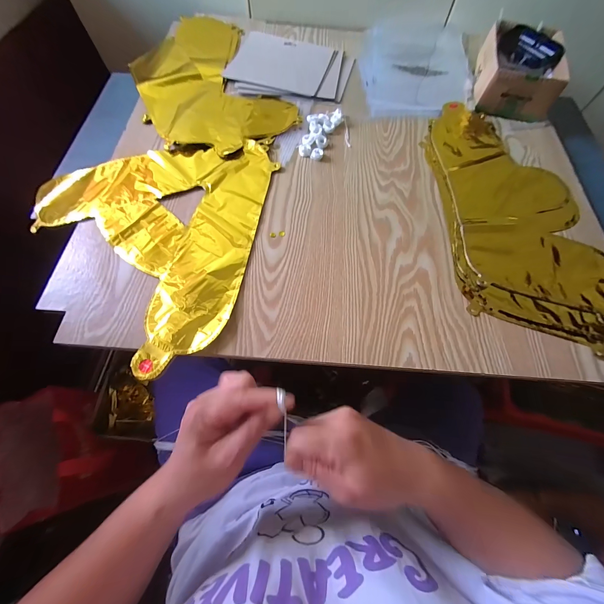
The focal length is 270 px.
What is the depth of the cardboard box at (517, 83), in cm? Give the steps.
Edge pixels: (519, 24), (519, 121)
Real span: about 18.6 cm
Span in pixels = 121 - 24 = 97 px
Depth = focal length * real span / span in pixels = 270 * 18.6 / 97 = 51.8 cm
